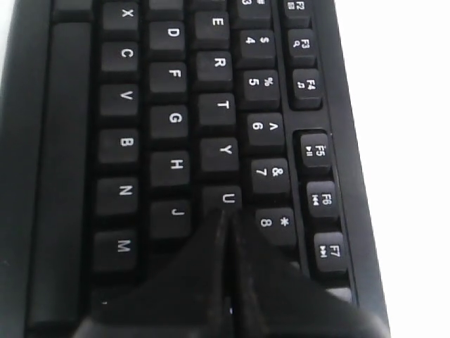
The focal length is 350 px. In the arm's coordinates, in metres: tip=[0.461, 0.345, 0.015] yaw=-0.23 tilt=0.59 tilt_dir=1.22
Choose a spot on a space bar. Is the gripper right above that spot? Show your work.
Space bar: pixel (57, 255)
Where the gripper would land: (227, 251)
Gap right in the image: about -0.058 m
Gap up in the image: about -0.001 m
Image right, in the arm's axes = (cos(yaw), sin(yaw)) = (cos(-0.23), sin(-0.23)) = (0.974, -0.228)
Image up, in the arm's axes = (-sin(yaw), cos(yaw)) = (0.228, 0.974)
Move = gap right * image right + gap up * image up = -0.058 * (0.974, -0.228) + (-0.001) * (0.228, 0.974) = (-0.057, 0.012) m
Target = tip + move = (0.461, 0.345) + (-0.057, 0.012) = (0.404, 0.357) m
Distance to move = sqrt((-0.057)^2 + 0.012^2) = 0.058 m
Lined up (within 0.02 m)? 0.058 >= 0.02, so no
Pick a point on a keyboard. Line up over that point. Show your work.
Keyboard: pixel (153, 113)
Where the gripper would land: (227, 251)
Gap right in the image: about -0.030 m
Gap up in the image: about 0.052 m
Image right, in the arm's axes = (cos(yaw), sin(yaw)) = (cos(-0.23), sin(-0.23)) = (0.974, -0.228)
Image up, in the arm's axes = (-sin(yaw), cos(yaw)) = (0.228, 0.974)
Move = gap right * image right + gap up * image up = -0.030 * (0.974, -0.228) + 0.052 * (0.228, 0.974) = (-0.017, 0.057) m
Target = tip + move = (0.461, 0.345) + (-0.017, 0.057) = (0.444, 0.402) m
Distance to move = sqrt((-0.017)^2 + 0.057^2) = 0.059 m
Lined up before moving (within 0.02 m)? 0.059 >= 0.02, so no
